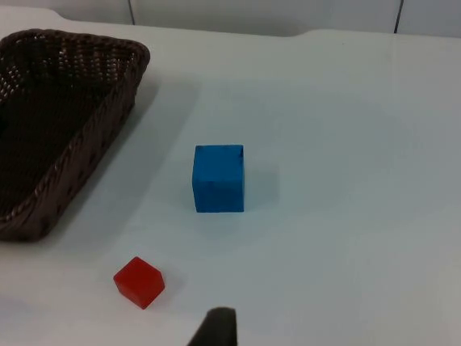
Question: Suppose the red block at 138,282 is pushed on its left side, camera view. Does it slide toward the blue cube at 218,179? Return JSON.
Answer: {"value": "yes"}

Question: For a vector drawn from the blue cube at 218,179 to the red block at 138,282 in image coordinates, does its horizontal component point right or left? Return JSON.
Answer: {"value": "left"}

